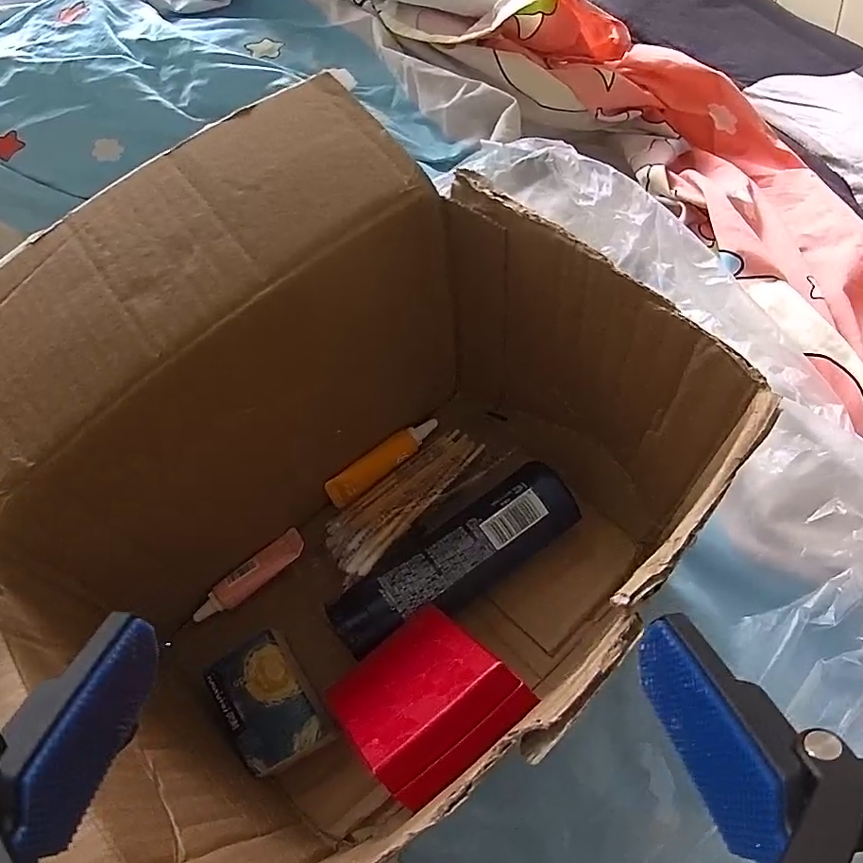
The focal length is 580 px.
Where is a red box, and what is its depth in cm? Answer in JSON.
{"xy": [428, 702], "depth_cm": 21.3}
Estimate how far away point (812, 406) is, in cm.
24.2
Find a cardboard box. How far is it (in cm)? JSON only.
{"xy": [155, 386], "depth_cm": 19.9}
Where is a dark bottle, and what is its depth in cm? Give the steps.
Position in the image: (533, 506)
Opposite edges: (343, 640), (564, 486)
Apparent size = √((564 - 343)² + (640 - 486)²) = 269 px
Actual size ≈ 13.3 cm
Depth = focal length · actual size / apparent size = 580 · 13.3 / 269 = 28.7 cm
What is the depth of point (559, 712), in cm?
12.6
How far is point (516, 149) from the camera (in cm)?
35.0
